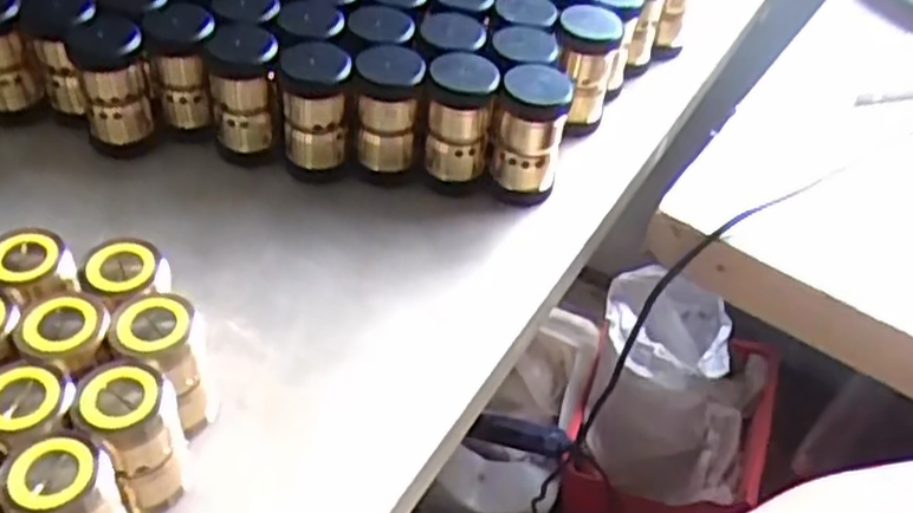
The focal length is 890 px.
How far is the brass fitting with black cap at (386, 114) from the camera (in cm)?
56.4
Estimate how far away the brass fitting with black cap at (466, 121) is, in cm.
55.9
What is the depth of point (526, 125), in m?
0.536
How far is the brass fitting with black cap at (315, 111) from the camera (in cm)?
56.2
